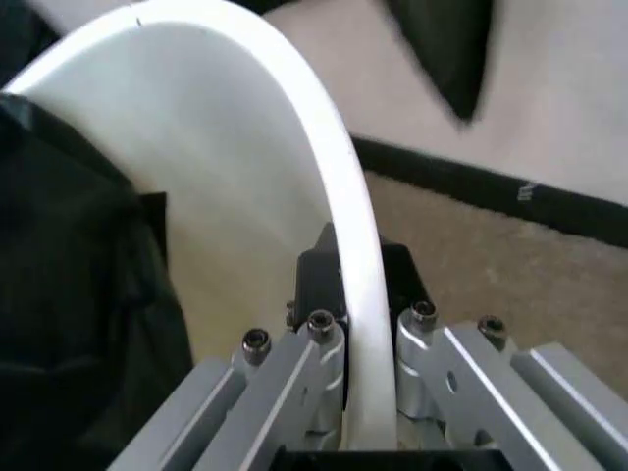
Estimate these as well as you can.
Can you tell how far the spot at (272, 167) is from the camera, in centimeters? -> 17.4 cm.
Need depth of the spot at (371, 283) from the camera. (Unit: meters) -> 0.098 m.
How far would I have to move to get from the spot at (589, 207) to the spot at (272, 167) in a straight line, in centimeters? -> 31.4 cm.
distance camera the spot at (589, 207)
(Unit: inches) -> 11.8 in.
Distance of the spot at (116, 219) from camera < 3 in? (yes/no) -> No.
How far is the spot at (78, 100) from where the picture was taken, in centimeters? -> 17.5 cm.
